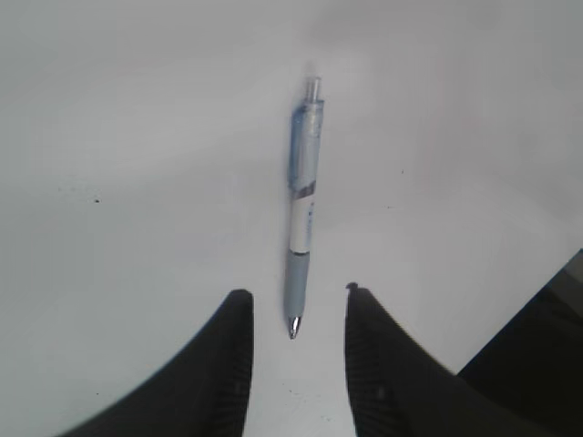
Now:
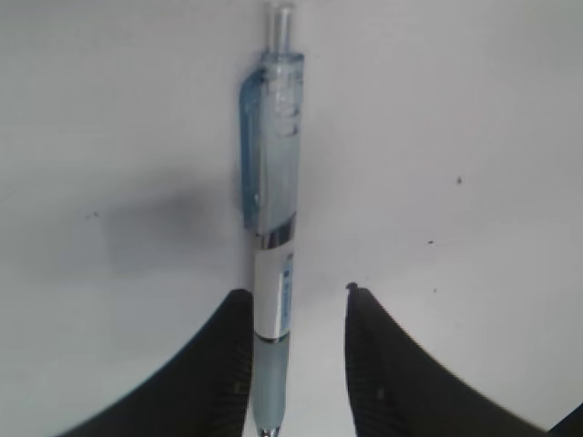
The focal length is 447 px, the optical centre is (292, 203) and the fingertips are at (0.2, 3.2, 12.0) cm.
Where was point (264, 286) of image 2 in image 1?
[297, 220]
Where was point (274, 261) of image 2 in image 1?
[303, 205]
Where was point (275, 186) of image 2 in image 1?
[306, 164]
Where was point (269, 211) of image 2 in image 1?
[302, 177]
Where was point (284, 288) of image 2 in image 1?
[308, 222]
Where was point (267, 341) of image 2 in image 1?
[297, 255]
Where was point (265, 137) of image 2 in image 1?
[303, 139]
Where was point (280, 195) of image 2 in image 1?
[308, 169]
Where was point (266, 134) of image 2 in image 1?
[304, 137]
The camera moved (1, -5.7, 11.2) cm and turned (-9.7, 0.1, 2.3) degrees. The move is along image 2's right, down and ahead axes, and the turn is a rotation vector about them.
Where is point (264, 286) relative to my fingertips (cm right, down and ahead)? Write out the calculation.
In image 1: (297, 220)
Lens distortion: small
Without the rotation = (297, 220) rotated by (9.7, -0.1, -2.3) degrees = (295, 144)
Parallax in y = 144 - 286 = -142 px
Pixels from centre = 144 - 203 = -59 px
Depth = (focal length * move down - pixels from centre * move ahead) / parallax = (447 * (-5.7) - (-59) * 11.2) / (-142) = (-2547.9 - (-660.8)) / (-142) = -1887.1 / (-142) = 13.3 cm
Right of the camera = (x - centre x) * depth / focal length = (264 - 292) * 13.3 / 447 = -0.8 cm
Down from the camera = (y - centre y) * depth / focal length = (286 - 203) * 13.3 / 447 = 2.5 cm
From the fingertips = (right, down, depth) - fingertips = (-0.8, 2.5, 13.3) - (0.2, 3.2, 12.0) = (-1.0, -0.7, 1.3) cm
If I closed now, would that point be between the fingertips? maybe
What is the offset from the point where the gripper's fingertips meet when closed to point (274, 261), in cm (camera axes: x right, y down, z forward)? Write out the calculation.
In image 1: (303, 205)
Lens distortion: small
Without the rotation = (303, 205) rotated by (9.7, -0.1, -2.3) degrees = (301, 128)
Parallax in y = 128 - 261 = -133 px
Pixels from centre = 128 - 203 = -75 px
Depth = (focal length * move down - pixels from centre * move ahead) / parallax = (447 * (-5.7) - (-75) * 11.2) / (-133) = (-2547.9 - (-840)) / (-133) = -1707.9 / (-133) = 12.8 cm
Right of the camera = (x - centre x) * depth / focal length = (274 - 292) * 12.8 / 447 = -0.5 cm
Down from the camera = (y - centre y) * depth / focal length = (261 - 203) * 12.8 / 447 = 1.7 cm
From the fingertips = (right, down, depth) - fingertips = (-0.5, 1.7, 12.8) - (0.2, 3.2, 12.0) = (-0.7, -1.5, 0.8) cm
If I closed now, would that point be between the fingertips? maybe
